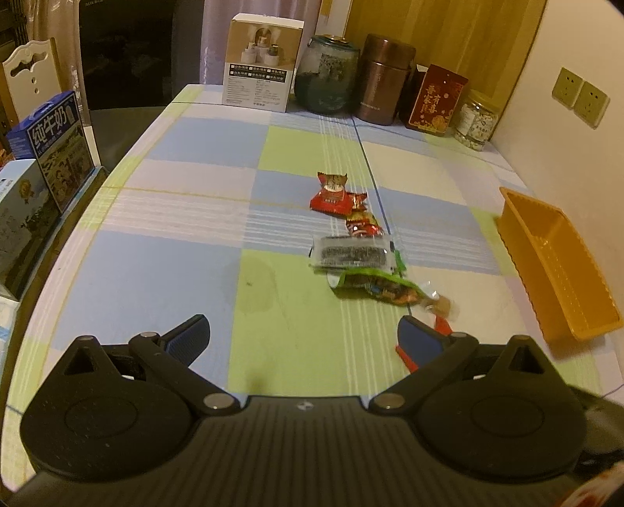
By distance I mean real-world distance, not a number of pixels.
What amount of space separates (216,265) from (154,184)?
0.16 metres

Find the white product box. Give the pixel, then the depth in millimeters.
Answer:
(259, 64), 460 millimeters

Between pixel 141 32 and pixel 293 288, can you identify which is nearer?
pixel 293 288

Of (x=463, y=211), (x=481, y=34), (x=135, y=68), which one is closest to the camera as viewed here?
(x=463, y=211)

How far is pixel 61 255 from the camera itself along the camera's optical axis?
0.24 meters

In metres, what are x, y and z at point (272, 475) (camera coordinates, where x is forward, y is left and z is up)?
(0.039, 0.005, -0.040)

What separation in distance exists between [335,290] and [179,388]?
231mm

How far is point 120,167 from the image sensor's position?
1.150 feet

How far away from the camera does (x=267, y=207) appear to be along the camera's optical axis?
0.35 meters

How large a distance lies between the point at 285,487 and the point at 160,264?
0.882ft

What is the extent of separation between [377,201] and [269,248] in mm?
182

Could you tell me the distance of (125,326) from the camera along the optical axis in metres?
0.22

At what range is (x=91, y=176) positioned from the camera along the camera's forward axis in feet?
2.38

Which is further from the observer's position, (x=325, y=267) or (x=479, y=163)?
(x=479, y=163)

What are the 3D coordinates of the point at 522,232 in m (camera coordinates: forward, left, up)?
(0.329, -0.311, 0.021)

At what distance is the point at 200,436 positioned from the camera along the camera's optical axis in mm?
47

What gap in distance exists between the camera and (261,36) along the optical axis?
41.6cm

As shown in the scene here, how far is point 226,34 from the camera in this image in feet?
3.70
